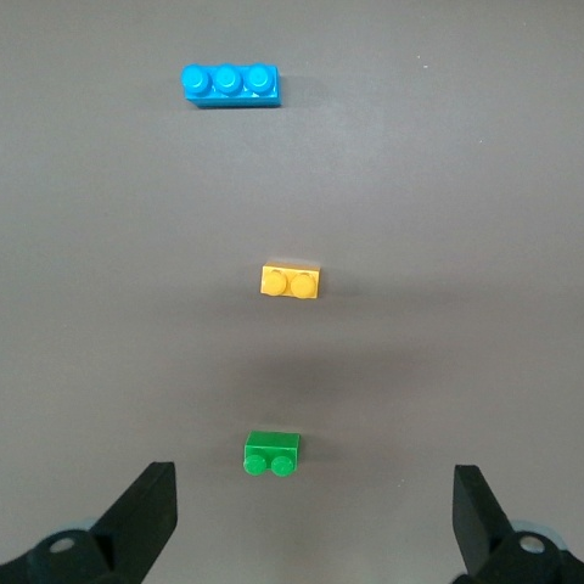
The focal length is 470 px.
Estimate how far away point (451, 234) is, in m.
0.553
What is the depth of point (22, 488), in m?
0.603
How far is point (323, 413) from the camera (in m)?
0.594
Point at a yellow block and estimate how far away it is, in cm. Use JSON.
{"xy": [292, 280], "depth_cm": 51.8}
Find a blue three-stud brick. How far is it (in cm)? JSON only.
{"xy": [212, 85], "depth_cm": 47.4}
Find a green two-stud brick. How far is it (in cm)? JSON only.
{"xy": [274, 450], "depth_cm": 56.3}
